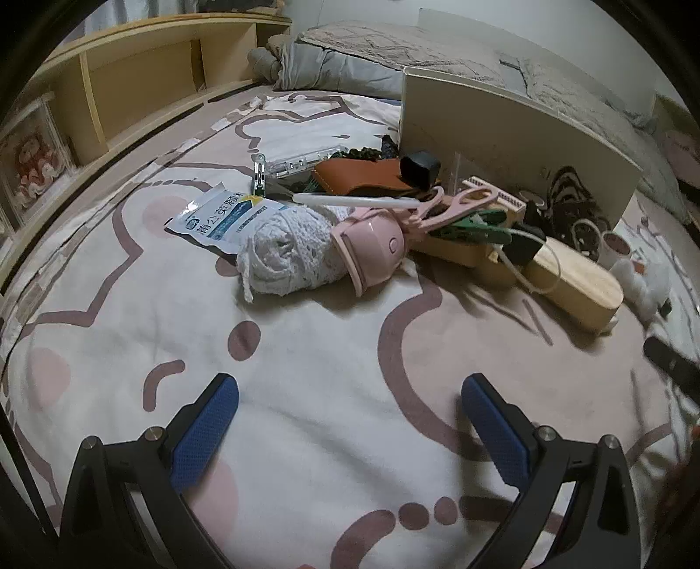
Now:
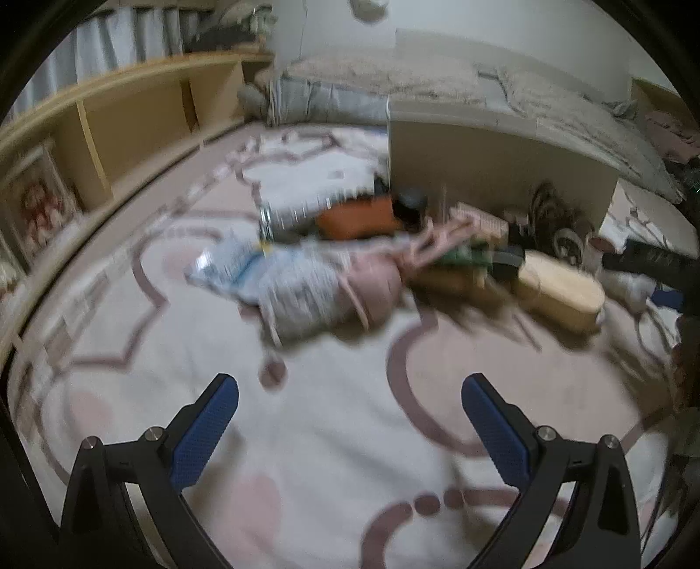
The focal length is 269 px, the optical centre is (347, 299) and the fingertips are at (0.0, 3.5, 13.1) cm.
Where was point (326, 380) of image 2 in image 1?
[306, 352]
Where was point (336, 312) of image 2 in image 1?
[324, 273]
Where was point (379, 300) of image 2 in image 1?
[376, 264]
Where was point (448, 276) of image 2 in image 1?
[457, 248]
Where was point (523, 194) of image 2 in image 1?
[541, 179]
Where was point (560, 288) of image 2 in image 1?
[580, 276]
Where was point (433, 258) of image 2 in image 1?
[443, 221]
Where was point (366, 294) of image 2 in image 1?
[363, 256]
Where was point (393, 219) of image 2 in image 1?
[400, 180]
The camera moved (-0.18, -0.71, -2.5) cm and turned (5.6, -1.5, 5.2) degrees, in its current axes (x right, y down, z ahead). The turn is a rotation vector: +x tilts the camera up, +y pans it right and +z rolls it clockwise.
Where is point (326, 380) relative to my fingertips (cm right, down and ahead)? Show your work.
In image 1: (306, 352)
Lens distortion: small
With the camera's turn undone = (306, 352) rotated by (-5.6, 1.5, -5.2) degrees = (319, 383)
Disparity in x = 319 - 326 = -7 px, too small to triangulate
Depth by eye ≈ 14.8 cm
Right of the camera ≈ -1.2 cm
Down from the camera ≈ 4.6 cm
Offset = (right, down, depth) - fingertips = (-1.2, 4.6, 14.8) - (0.0, 3.5, 13.1) = (-1.2, 1.1, 1.7) cm
Between the fingers? maybe
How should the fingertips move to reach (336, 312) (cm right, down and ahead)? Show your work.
In image 1: (324, 273)
Lens distortion: small
With the camera's turn undone = (324, 273) rotated by (-5.6, 1.5, -5.2) degrees = (330, 301)
Disparity in y = 301 - 312 = -11 px
Pixels from centre = 301 - 299 = 2 px
Depth = (focal length * move down - pixels from centre * move ahead) / disparity = (269 * (-0.71) - 2 * (-2.5)) / (-11) = (-190.99 - (-5)) / (-11) = -185.99 / (-11) = 16.9 cm
Right of the camera = (x - centre x) * depth / focal length = (336 - 347) * 16.9 / 269 = -0.7 cm
Down from the camera = (y - centre y) * depth / focal length = (312 - 299) * 16.9 / 269 = 0.8 cm
Offset = (right, down, depth) - fingertips = (-0.7, 0.8, 16.9) - (0.0, 3.5, 13.1) = (-0.7, -2.7, 3.8) cm
Between the fingers? no
